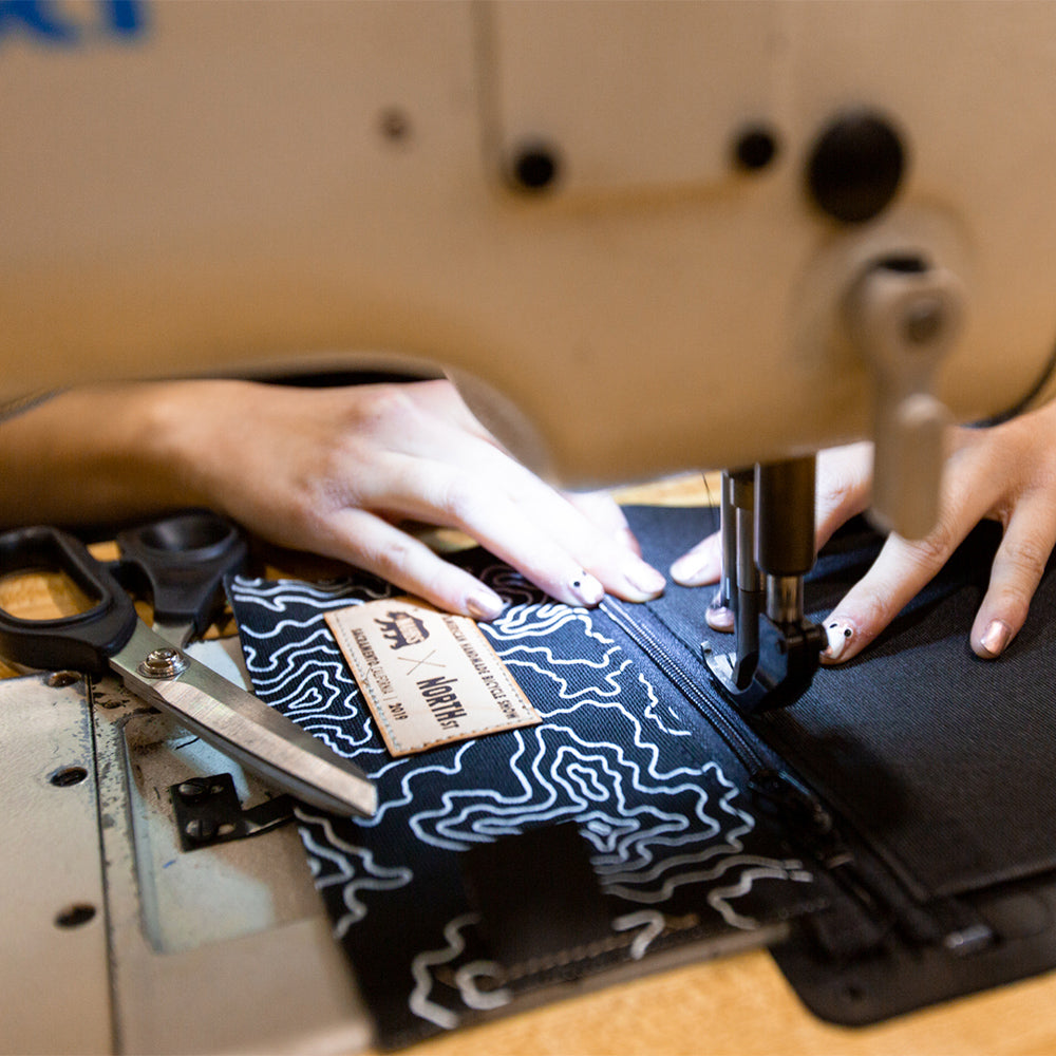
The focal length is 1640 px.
What distance is the zipper at 780,787 from the camera at? Reply in plain English. The depth of the zipper at 780,787 is 470 mm.
How far away from the viewer does the presser foot sit? Reply in plain English. The distance between the camera and the presser foot comes out to 487 mm.
The zipper at 780,787 and the presser foot at 769,666: distance? Reply in plain English. From the zipper at 780,787 to the presser foot at 769,666 it is 37 mm.
